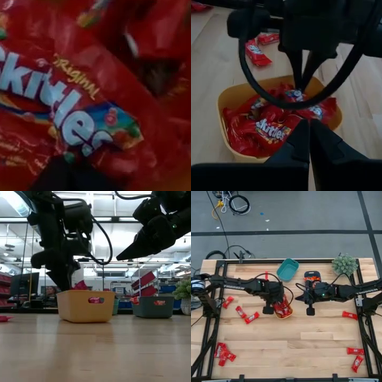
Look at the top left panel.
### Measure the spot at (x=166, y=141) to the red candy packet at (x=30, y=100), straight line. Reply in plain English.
About 45 mm, straight-line.

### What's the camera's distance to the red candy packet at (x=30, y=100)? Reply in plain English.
About 100 mm from the camera.

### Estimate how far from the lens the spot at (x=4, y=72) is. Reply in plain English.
Its depth is about 97 mm.

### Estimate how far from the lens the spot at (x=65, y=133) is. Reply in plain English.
99 mm from the camera.

